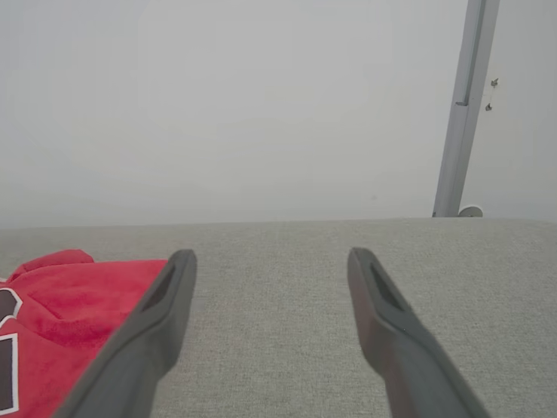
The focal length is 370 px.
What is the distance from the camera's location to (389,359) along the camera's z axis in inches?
3.05

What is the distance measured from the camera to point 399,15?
0.51 metres

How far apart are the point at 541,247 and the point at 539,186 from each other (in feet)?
1.05

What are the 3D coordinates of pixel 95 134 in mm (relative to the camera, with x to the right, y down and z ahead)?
(-291, -118, 581)

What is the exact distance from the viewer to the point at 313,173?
2.011 ft

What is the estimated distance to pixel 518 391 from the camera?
10.03 inches

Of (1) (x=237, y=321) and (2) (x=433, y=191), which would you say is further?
(2) (x=433, y=191)

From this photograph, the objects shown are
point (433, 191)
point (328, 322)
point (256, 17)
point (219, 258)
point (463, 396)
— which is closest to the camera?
point (463, 396)

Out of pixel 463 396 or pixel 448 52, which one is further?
pixel 448 52

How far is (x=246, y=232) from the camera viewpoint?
17.71 inches

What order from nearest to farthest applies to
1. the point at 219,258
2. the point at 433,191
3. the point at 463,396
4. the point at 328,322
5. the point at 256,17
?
the point at 463,396, the point at 328,322, the point at 219,258, the point at 256,17, the point at 433,191

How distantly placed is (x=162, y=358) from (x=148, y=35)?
0.54 metres

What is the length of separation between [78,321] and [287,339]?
5.98 inches

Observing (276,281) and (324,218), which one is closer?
(276,281)

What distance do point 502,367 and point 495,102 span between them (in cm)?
47.4

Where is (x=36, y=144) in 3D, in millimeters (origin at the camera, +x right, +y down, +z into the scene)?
(-392, -104, 586)

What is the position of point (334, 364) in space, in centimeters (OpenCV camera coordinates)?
(4.0, 11.2, 27.6)

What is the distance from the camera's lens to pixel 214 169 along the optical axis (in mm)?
609

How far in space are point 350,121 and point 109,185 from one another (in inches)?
16.14

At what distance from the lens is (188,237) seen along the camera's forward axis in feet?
1.46

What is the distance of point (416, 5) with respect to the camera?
1.646 ft

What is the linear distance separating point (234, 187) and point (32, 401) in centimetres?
44.6

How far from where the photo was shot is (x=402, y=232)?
0.44 m
